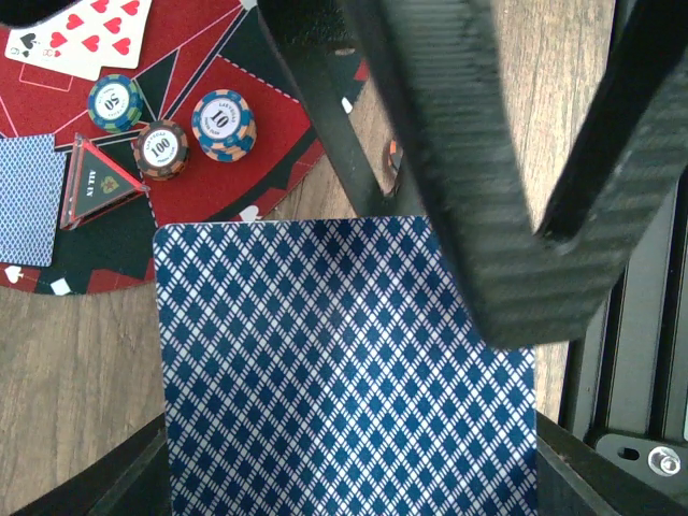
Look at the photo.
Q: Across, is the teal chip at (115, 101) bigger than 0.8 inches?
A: Yes
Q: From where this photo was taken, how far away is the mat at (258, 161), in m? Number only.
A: 0.287
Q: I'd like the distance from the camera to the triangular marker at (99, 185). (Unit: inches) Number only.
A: 11.7
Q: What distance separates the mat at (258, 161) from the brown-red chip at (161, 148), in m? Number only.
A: 0.067
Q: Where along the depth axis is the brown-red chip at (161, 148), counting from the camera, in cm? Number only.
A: 28.7
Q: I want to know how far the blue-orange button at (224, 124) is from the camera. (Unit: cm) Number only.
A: 27.3
